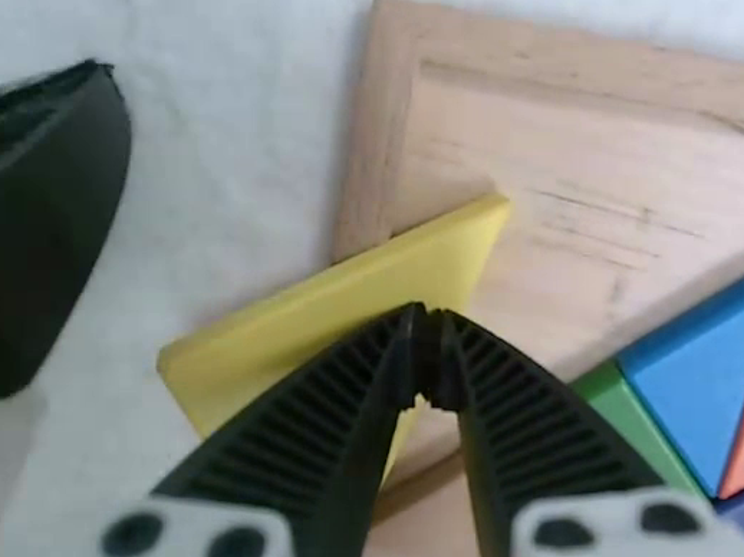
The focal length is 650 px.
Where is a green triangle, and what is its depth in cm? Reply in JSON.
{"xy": [602, 388], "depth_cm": 12.8}
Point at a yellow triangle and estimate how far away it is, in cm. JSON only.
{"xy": [226, 363], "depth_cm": 11.6}
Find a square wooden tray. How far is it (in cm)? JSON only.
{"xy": [659, 170], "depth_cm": 12.1}
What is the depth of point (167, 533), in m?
0.068
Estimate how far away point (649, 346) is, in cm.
12.8
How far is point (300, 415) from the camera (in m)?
0.092
